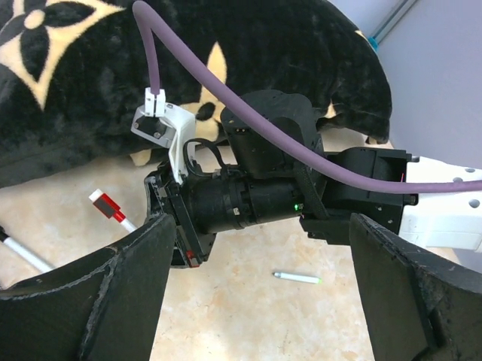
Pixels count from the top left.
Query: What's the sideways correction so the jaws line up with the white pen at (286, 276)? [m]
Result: With respect to the gripper tips, the lateral displacement of the white pen at (286, 276) is 0.037 meters to the right.
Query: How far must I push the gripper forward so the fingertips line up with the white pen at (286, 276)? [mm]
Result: To be level with the white pen at (286, 276), the gripper must still advance 127 millimeters.
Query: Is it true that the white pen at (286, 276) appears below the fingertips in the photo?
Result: Yes.
